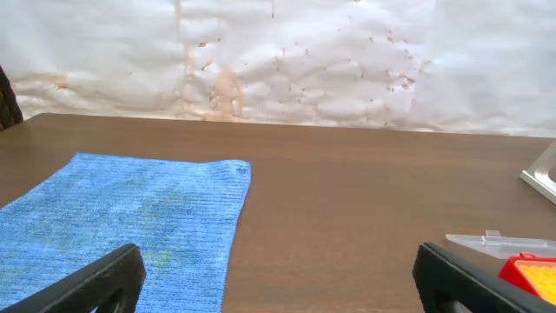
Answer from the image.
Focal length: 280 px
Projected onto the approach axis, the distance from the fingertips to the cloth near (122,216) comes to 19.8 cm.
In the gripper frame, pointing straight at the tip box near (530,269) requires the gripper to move down.
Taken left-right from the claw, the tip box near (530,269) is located 21.4 cm to the right.
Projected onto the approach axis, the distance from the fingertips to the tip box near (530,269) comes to 11.5 cm.
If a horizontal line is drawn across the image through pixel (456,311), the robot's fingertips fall above it.
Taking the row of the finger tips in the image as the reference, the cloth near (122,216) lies above it.
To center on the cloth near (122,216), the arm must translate left.
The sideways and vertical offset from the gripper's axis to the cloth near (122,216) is 20.2 cm to the left and 15.0 cm down.
